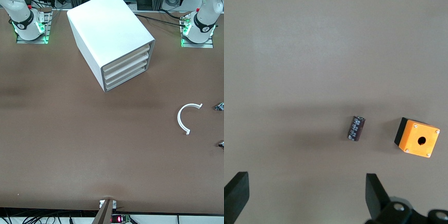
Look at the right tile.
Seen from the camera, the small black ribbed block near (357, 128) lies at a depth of 0.51 meters.
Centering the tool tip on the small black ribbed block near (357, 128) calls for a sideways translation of 0.10 meters to the right.
